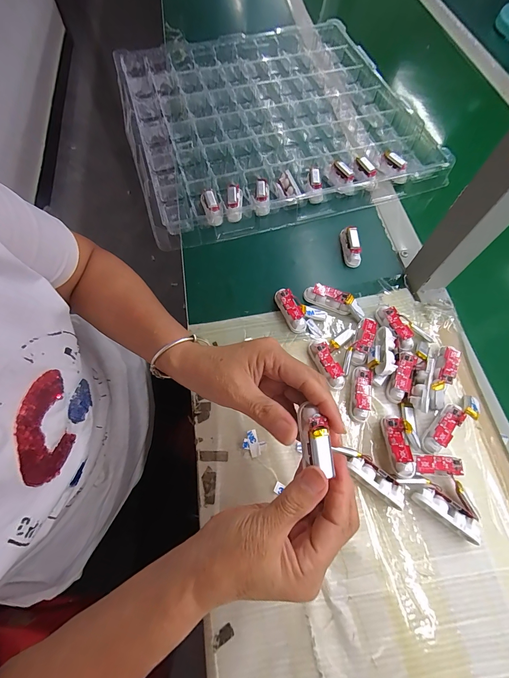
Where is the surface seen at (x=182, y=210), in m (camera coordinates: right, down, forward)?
(-0.113, -0.201, 0.471)

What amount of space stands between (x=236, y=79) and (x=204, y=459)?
2.326ft

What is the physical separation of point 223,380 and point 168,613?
0.531ft

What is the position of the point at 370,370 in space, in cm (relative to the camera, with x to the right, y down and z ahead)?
(12.9, 3.5, 33.6)

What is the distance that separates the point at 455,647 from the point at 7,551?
367 mm

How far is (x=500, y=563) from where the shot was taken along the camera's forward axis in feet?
0.92

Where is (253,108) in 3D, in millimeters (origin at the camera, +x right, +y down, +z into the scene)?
(-1, -416, 543)

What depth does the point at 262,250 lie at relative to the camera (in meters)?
0.43

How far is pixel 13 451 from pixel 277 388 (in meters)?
0.20

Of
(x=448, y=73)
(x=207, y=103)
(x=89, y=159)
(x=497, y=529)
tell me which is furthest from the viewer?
(x=89, y=159)

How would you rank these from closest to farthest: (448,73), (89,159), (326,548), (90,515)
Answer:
(326,548)
(90,515)
(448,73)
(89,159)

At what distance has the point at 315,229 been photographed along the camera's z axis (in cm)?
45.0

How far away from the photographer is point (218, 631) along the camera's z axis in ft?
0.84

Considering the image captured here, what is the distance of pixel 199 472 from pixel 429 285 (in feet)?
1.18

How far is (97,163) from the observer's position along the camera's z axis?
1.65 metres

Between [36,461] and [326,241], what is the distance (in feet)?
1.38

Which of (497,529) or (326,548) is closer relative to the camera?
(326,548)

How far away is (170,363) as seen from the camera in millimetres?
273

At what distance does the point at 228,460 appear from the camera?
0.31 m

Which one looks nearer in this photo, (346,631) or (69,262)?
(346,631)

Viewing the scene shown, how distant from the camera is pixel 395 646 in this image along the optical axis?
255mm

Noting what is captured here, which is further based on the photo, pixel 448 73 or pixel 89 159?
pixel 89 159

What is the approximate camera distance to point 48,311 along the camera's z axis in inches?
10.67
